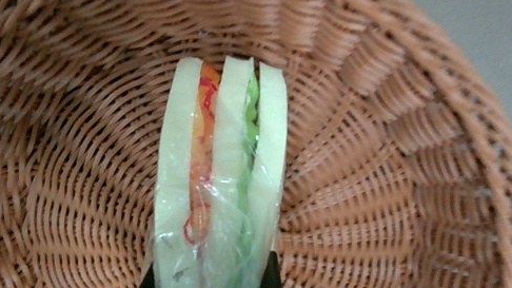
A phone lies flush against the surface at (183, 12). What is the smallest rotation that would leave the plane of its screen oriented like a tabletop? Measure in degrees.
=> 59 degrees
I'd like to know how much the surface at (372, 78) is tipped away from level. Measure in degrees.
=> 57 degrees
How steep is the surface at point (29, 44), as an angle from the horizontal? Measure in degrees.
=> 57 degrees
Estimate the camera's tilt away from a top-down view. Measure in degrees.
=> 11 degrees
